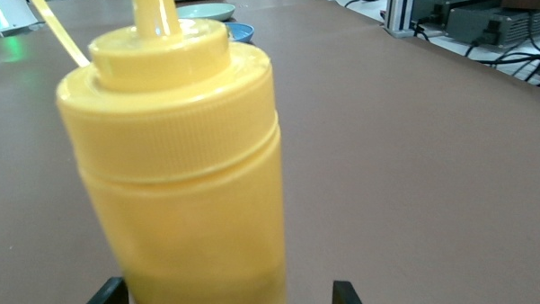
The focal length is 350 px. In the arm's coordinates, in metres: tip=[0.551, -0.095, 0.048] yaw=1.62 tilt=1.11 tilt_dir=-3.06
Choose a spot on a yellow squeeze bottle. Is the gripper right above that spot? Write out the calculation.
Yellow squeeze bottle: pixel (171, 120)
Where the gripper would land: (233, 288)
Gap right in the picture ≈ -0.002 m
Gap up in the picture ≈ -0.032 m (measured parallel to the ground, though from here the point appears above the landing spot)
Picture right, in the arm's axes = (cos(yaw), sin(yaw)) = (cos(1.62), sin(1.62)) = (-0.049, 0.999)
Picture up, in the arm's axes = (-sin(yaw), cos(yaw)) = (-0.999, -0.049)
Move = gap right * picture right + gap up * picture up = -0.002 * (-0.049, 0.999) + (-0.032) * (-0.999, -0.049) = (0.032, 0.000) m
Target = tip + move = (0.551, -0.095) + (0.032, 0.000) = (0.583, -0.095) m
Length of the move = sqrt(0.032^2 + 0.000^2) = 0.032 m
Lined up (within 0.02 m)? 0.032 >= 0.02, so no
